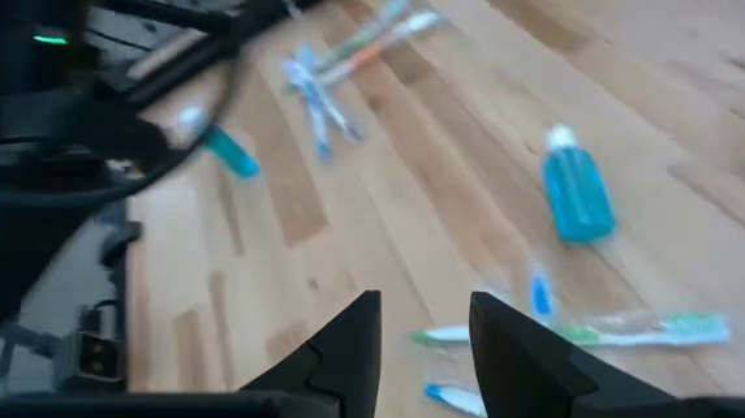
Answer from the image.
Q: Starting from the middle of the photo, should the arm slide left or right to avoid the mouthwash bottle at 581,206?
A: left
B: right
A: A
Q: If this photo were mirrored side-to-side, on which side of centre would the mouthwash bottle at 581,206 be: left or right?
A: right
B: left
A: B
